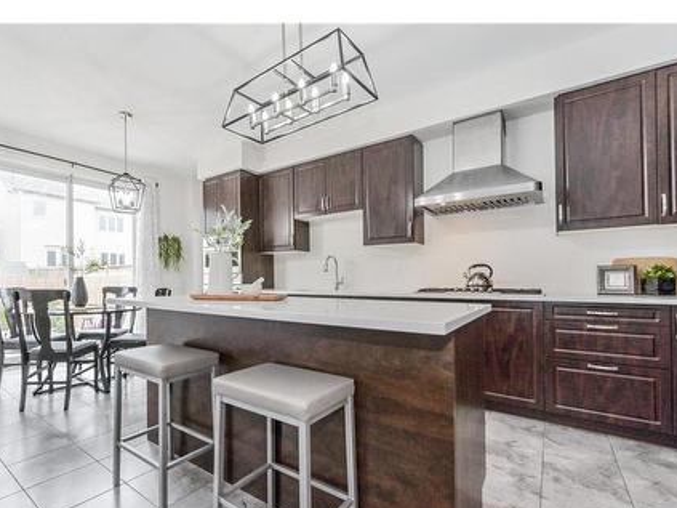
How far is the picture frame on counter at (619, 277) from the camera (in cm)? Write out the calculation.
Edge pixels: (596, 279), (637, 279)
Physical span ≈ 29.9 cm
Span in the image = 637 - 596 = 41 px
Focal length ≈ 360 px
Depth = focal length * physical span / span in the image = 360 * 29.9 / 41 = 262.5 cm
